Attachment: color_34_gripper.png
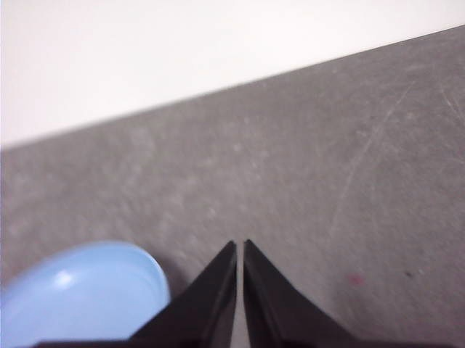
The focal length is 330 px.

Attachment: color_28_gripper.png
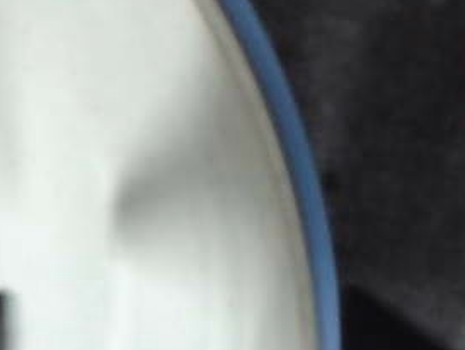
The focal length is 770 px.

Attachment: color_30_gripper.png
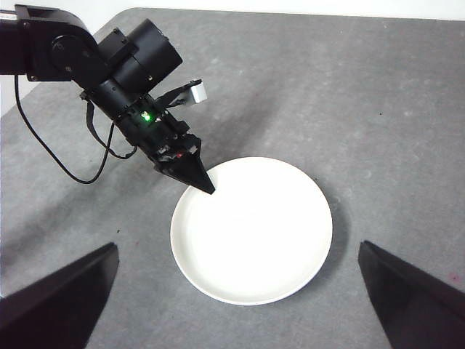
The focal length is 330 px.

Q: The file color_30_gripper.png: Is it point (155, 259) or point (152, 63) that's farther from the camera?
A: point (155, 259)
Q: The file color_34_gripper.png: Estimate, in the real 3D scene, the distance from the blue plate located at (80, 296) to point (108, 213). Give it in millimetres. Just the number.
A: 130
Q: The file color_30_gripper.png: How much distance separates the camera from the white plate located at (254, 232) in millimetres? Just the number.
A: 439
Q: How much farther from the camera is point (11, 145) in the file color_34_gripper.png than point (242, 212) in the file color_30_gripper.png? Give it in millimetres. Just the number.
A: 297
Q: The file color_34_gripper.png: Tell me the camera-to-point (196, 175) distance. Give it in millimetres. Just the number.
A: 431
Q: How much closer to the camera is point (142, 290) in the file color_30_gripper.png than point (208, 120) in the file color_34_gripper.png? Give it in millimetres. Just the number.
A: 139
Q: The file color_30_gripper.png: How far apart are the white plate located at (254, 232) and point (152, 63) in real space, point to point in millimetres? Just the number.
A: 245
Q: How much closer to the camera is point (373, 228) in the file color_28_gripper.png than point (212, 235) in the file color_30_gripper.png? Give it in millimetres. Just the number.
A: 319
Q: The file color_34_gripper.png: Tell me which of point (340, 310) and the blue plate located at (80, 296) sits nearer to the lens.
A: point (340, 310)
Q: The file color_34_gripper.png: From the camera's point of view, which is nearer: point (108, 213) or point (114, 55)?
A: point (108, 213)
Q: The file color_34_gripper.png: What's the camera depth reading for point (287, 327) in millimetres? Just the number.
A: 70
